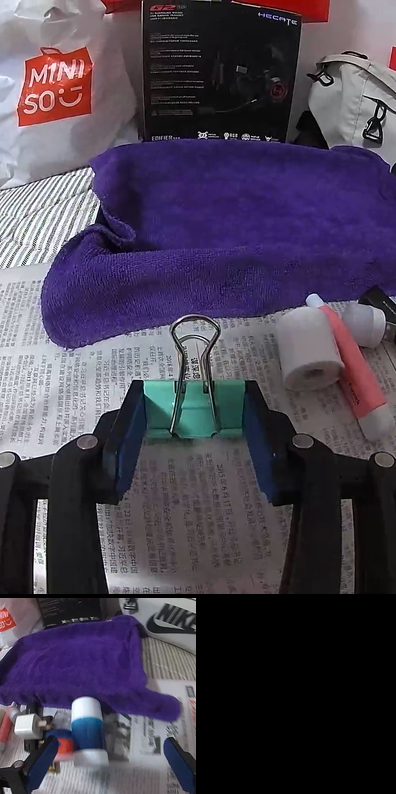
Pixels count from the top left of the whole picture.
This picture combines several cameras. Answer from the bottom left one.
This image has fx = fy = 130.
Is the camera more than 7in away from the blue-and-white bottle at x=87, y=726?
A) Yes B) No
B) No
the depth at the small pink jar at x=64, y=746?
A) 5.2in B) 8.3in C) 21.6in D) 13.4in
A) 5.2in
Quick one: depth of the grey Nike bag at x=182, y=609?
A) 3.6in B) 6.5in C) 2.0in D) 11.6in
B) 6.5in
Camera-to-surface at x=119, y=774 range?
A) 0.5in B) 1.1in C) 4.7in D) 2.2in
C) 4.7in
